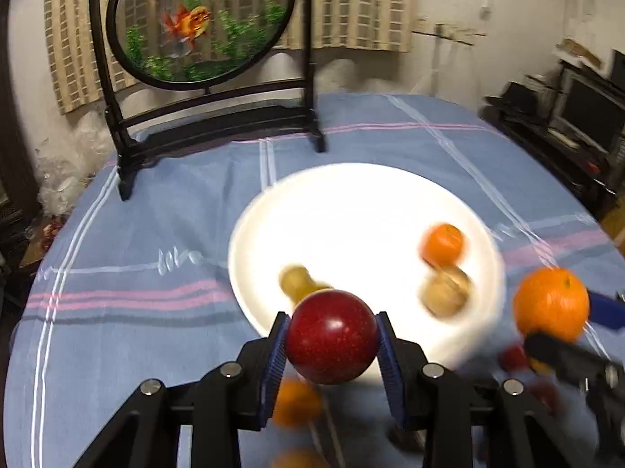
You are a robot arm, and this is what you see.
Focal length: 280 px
Query: If we moved the cloth seen at (132, 300) instead of the camera, which way sideways would it need to go to be horizontally centred in the photo?
Result: Right
Query: Which direction, right or left, would a robot push the white plate seen at (354, 223) to get it to the cloth seen at (132, 300)?
Result: Left
Query: For a robot that picked up the orange seen at (441, 249), which way would it carry it to reach the cloth seen at (132, 300), left or right in the frame?
Result: Left
